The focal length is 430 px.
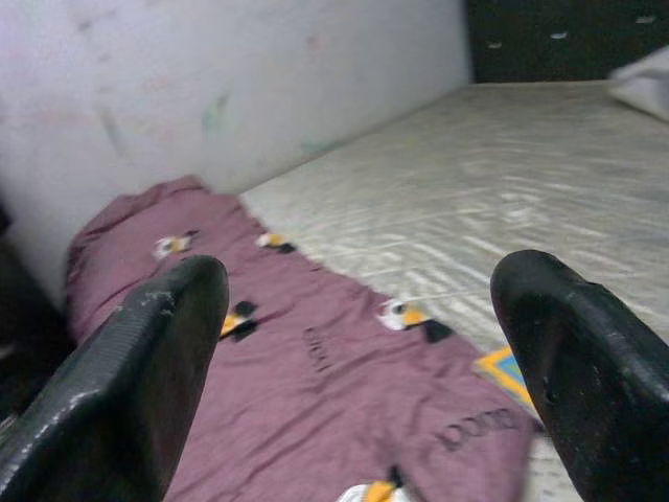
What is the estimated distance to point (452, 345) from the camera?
58.9 cm

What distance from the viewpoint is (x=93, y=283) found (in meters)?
1.018

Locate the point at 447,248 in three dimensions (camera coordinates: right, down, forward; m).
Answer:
(0.215, -0.003, 0.824)

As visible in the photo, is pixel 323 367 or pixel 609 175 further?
pixel 609 175

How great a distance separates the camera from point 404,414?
1.510 feet

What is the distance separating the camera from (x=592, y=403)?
2.61 inches

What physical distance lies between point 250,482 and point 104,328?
496mm

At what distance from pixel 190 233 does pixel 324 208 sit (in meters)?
0.371

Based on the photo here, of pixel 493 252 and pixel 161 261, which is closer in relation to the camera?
pixel 493 252

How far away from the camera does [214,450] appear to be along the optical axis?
0.543 m

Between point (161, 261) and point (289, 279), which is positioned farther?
point (161, 261)

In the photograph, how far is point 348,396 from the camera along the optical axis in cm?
55.5

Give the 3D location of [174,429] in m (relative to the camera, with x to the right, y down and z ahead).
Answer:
(-0.028, 0.031, 0.074)

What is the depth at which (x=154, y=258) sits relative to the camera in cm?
107.4

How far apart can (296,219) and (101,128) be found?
626 mm

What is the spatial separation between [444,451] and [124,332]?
42.1cm

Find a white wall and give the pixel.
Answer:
(209,93)

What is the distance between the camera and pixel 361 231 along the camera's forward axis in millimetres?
979
